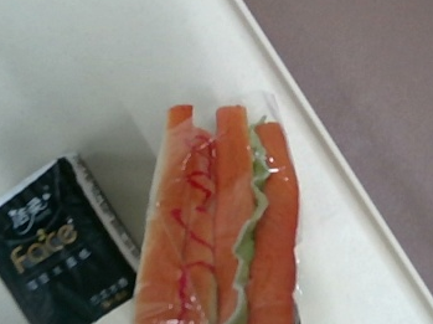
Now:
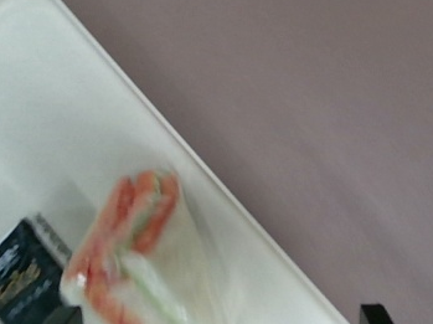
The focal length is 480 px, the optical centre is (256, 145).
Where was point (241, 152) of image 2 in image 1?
[366, 114]
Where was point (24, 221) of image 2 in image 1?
[61, 162]
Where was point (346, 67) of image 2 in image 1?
out of view
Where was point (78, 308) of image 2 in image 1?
on the gripper
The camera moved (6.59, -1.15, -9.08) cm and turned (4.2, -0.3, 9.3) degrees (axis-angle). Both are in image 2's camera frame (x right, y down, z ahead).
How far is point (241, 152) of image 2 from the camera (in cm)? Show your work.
Match in image 1: (366, 114)
Lens distortion: small
Corrected for the turn = (366, 114) rotated by (-4.2, 0.3, -9.3) degrees = (365, 132)
Parallax in x = 365 − 241 = 124 px
Pixels from centre = 365 − 256 = 109 px
Depth = (focal length × move right − pixels from centre × move ahead) / parallax = (480 × 6.59 − 109 × (-9.08)) / 124 = (3163.2 − (-989.72)) / 124 = 4152.92 / 124 = 33.5 cm
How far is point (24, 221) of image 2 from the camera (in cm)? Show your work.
Match in image 1: (61, 162)
Lens distortion: small
Corrected for the turn = (61, 162) rotated by (-4.2, 0.3, -9.3) degrees = (71, 229)
Parallax in x = 71 − 24 = 47 px
Pixels from centre = 71 − 256 = -185 px
Depth = (focal length × move right − pixels from centre × move ahead) / parallax = (480 × 6.59 − (-185) × (-9.08)) / 47 = (3163.2 − 1679.8) / 47 = 1483.4 / 47 = 31.6 cm
